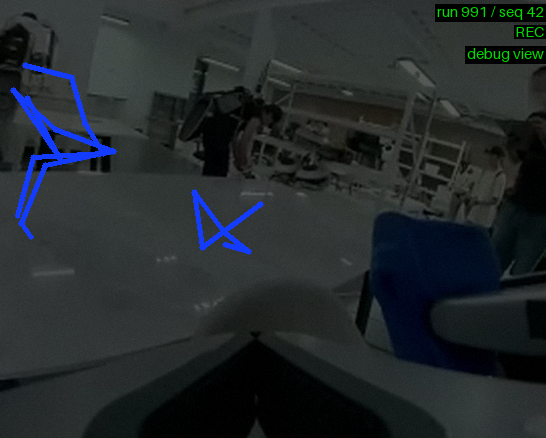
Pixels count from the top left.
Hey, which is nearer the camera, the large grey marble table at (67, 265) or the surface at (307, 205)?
large grey marble table at (67, 265)
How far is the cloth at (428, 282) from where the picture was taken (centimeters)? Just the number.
16.0
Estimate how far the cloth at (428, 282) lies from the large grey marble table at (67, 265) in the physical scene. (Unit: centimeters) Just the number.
42.0
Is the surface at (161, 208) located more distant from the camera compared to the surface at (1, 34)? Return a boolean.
false
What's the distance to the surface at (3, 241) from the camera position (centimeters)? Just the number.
35.5
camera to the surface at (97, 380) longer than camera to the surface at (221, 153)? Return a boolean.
false
